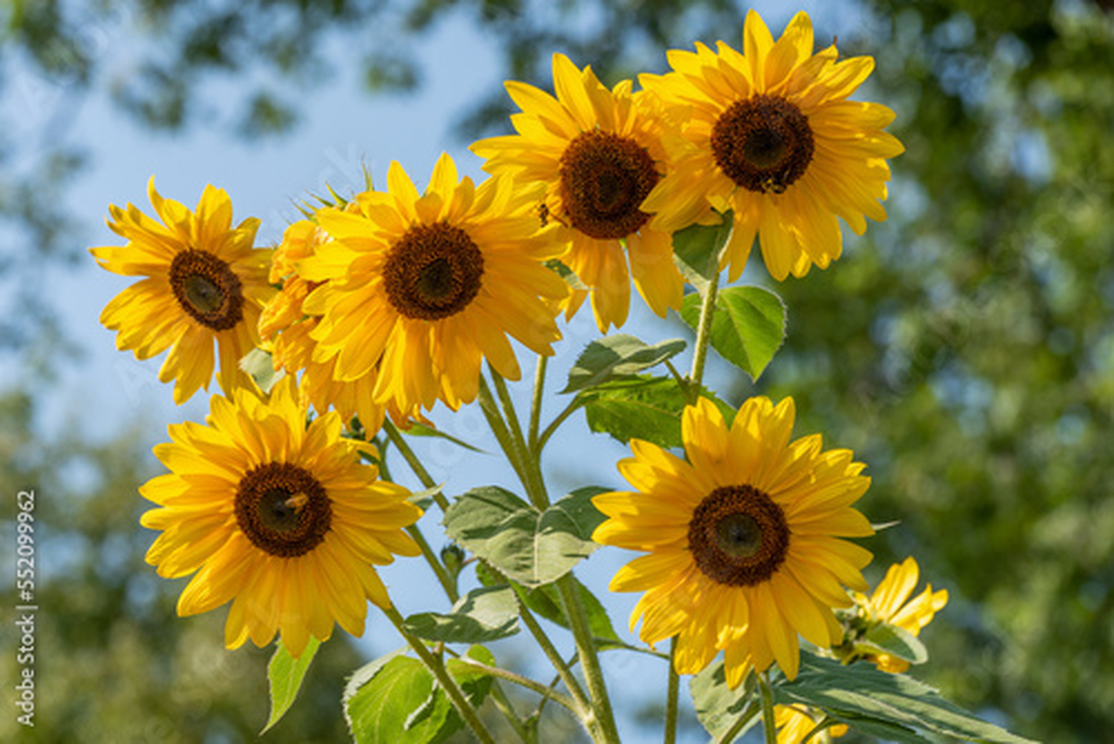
1. Estimate the camera's range to the sunflower at column 738, row 540. Report lengths in m. Roughly is fine.
0.90
2. Any idea how wide the dark brown flower center at column 607, row 183 is? Report lengths in m. Roughly is fine.
0.05
3. Exceeds 0.1 m in width: the sunflower at column 738, row 540?
Yes
4. What distance is there between the sunflower at column 738, row 540 and the dark brown flower center at column 607, row 183? Report lengths in m. Roughly is fine.
0.18
5. How far is the dark brown flower center at column 607, row 183 from where the picture was taken? Report lengths in m. Roughly is fine.
0.93
